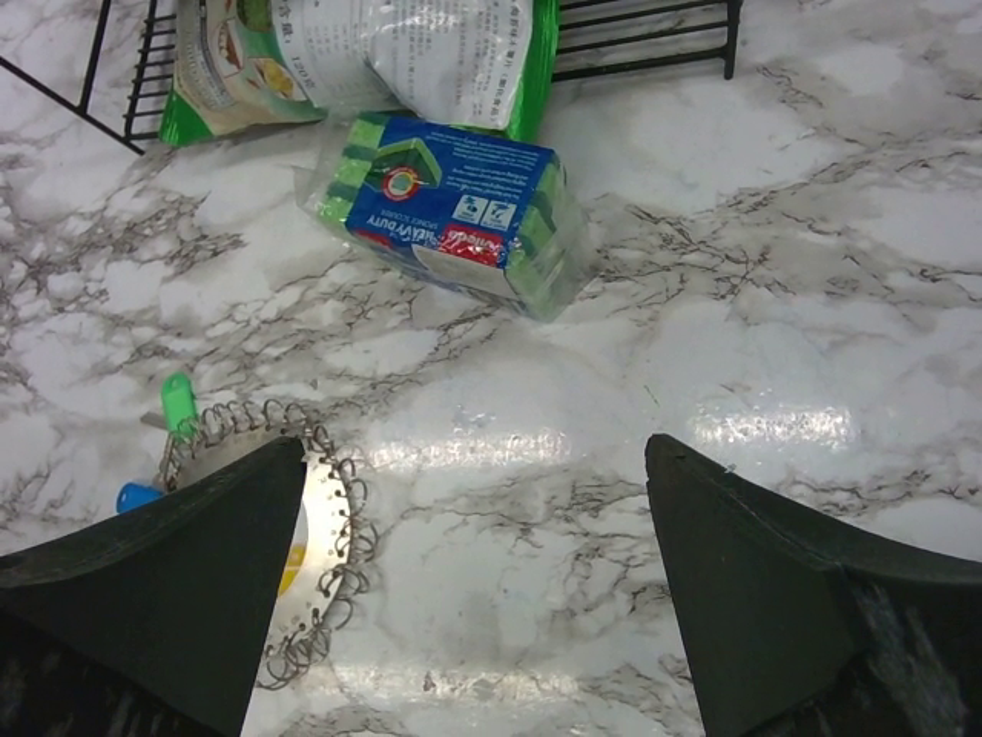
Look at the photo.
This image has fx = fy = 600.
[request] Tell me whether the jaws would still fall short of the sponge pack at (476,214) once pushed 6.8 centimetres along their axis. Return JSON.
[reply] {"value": true}
